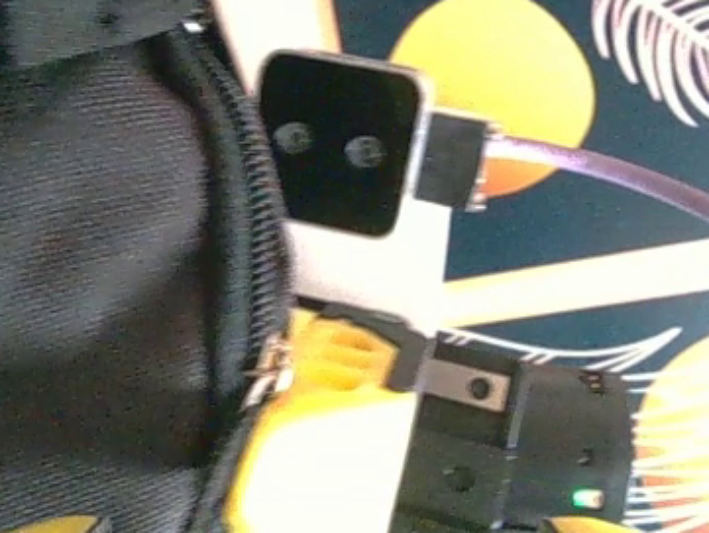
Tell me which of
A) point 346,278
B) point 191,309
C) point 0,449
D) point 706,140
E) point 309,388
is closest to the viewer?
point 0,449

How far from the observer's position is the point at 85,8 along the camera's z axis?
97mm

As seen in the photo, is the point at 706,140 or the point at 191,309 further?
the point at 706,140

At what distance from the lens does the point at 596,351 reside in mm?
696

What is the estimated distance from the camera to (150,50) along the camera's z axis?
0.110 meters

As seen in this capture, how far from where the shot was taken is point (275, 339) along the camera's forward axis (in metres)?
0.127

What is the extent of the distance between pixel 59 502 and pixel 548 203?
2.073 ft

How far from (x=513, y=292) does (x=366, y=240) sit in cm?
52.0

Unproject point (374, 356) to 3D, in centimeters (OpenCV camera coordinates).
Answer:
(0.4, 1.8, 15.6)

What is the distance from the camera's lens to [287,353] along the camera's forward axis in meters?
0.139

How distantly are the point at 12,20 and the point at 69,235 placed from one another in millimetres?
27

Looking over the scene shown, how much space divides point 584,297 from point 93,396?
636 millimetres

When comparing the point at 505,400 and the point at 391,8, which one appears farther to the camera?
the point at 391,8

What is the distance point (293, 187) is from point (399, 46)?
0.524m

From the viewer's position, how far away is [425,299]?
8.21 inches

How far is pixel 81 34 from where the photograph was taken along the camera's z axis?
3.82 inches

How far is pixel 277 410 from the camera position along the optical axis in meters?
0.123

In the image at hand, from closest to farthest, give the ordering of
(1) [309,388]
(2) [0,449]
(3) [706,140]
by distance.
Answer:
(2) [0,449] → (1) [309,388] → (3) [706,140]

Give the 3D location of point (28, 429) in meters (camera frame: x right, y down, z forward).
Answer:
(-0.041, 0.020, 0.095)

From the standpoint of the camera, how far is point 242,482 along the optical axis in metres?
0.118

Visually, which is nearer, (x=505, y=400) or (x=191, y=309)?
(x=191, y=309)

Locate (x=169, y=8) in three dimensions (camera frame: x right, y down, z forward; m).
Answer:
(-0.027, -0.037, 0.111)

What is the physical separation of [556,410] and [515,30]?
1.595 ft
